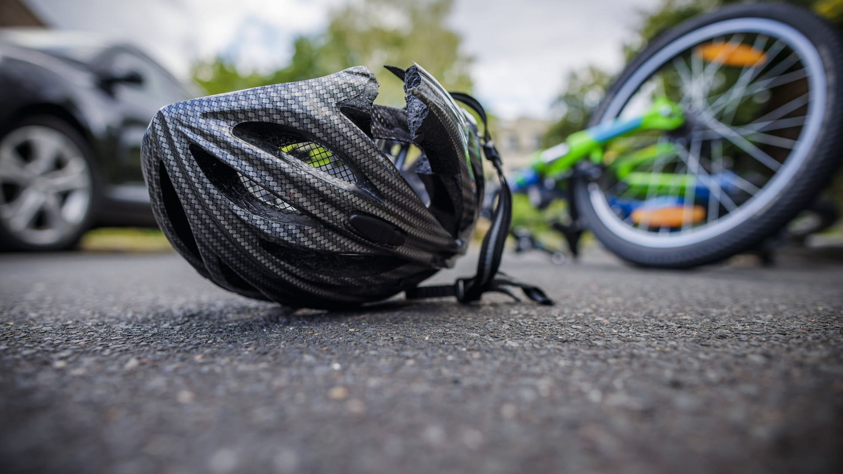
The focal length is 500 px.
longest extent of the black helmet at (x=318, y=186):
239 mm
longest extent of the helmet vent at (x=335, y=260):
104 mm
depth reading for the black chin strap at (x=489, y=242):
403 mm
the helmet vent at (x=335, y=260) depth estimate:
356 mm
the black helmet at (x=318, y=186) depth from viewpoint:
317 mm
